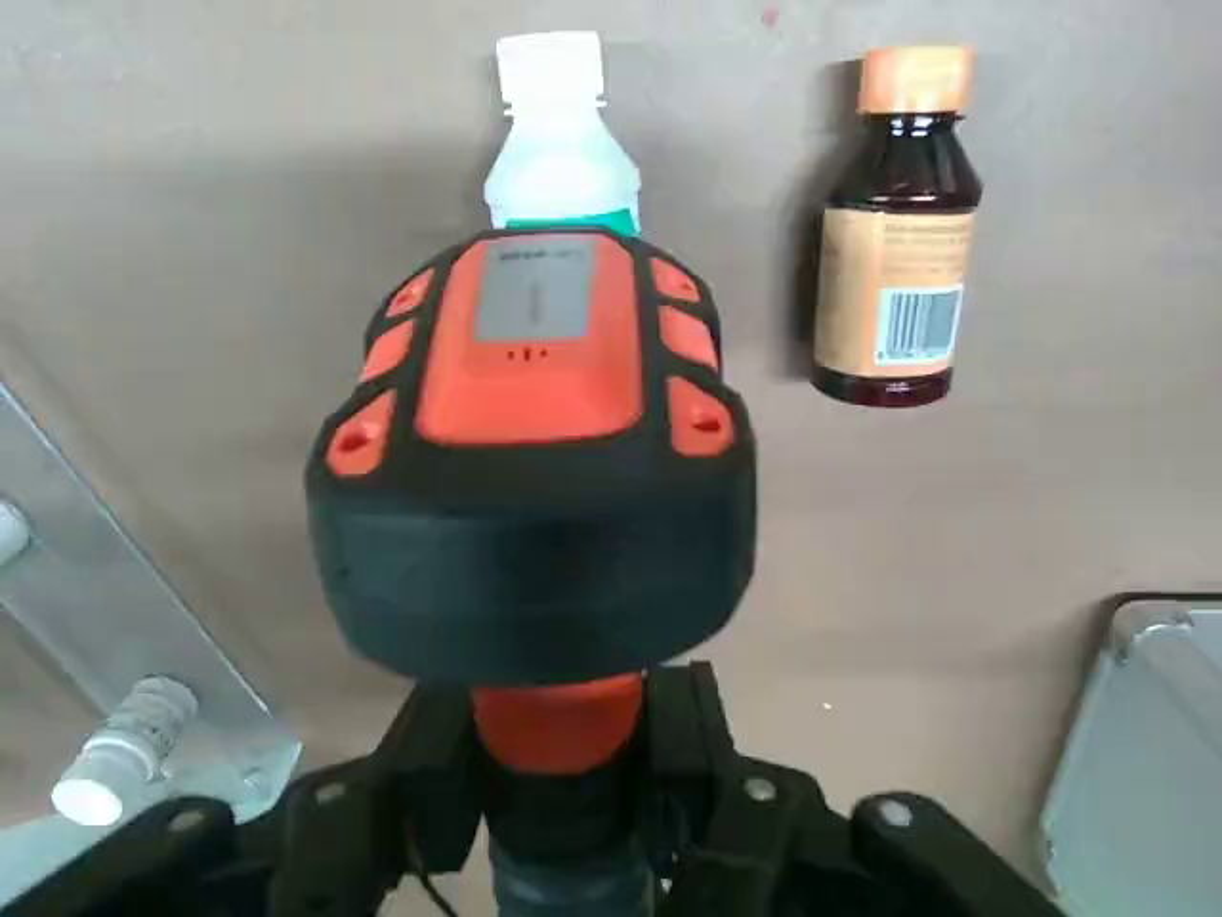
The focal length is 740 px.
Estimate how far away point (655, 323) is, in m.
0.10
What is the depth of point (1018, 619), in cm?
31.6
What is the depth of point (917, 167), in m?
0.20
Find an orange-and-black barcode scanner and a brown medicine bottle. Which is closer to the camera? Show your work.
Orange-and-black barcode scanner: pixel (531, 472), depth ~ 7.8 cm
Brown medicine bottle: pixel (898, 218), depth ~ 20.3 cm
Comparison: 7.8 < 20.3
Answer: orange-and-black barcode scanner
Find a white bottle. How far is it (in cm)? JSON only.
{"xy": [562, 170], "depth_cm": 20.0}
